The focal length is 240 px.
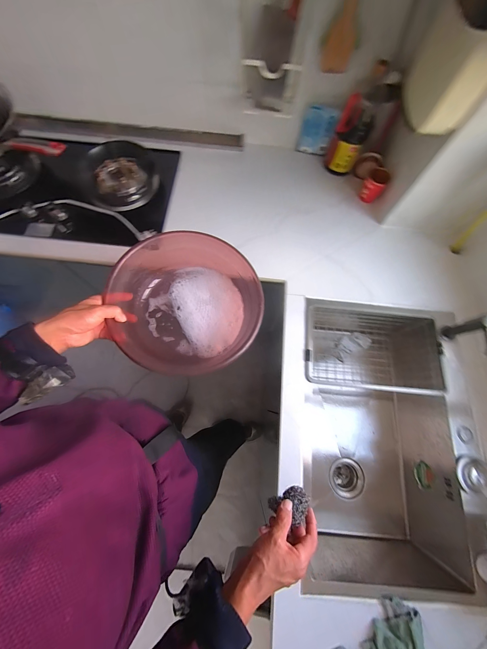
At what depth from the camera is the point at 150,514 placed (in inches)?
12.93

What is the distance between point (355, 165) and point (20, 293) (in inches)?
64.81

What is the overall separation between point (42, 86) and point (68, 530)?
1.207 meters

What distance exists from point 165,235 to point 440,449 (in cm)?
88.1

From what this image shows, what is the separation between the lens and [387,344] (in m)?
0.819

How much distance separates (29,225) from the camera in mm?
765

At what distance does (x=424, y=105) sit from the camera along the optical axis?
0.522 meters

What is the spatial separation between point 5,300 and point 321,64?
5.530 feet

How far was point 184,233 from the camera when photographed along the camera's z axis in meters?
0.530

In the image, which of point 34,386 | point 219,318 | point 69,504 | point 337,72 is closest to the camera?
point 69,504

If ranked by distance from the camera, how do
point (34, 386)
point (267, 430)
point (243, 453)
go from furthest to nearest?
point (243, 453) → point (267, 430) → point (34, 386)

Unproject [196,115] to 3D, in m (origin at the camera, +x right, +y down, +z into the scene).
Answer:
(-0.169, -0.748, 0.856)

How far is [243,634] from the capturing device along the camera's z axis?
0.314 metres

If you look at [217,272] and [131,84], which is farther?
[131,84]

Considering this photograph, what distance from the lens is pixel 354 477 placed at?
75.9cm

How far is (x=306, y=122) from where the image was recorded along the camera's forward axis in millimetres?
807

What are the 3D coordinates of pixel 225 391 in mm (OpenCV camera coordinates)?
(-106, 385, 1380)

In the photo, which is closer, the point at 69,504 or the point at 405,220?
the point at 69,504

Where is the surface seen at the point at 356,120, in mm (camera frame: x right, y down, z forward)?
(343, -621, 729)

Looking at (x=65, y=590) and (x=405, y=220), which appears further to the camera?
(x=405, y=220)

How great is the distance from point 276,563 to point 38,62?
1358 millimetres

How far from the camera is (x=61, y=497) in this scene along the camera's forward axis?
215mm

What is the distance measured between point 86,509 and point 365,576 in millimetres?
649
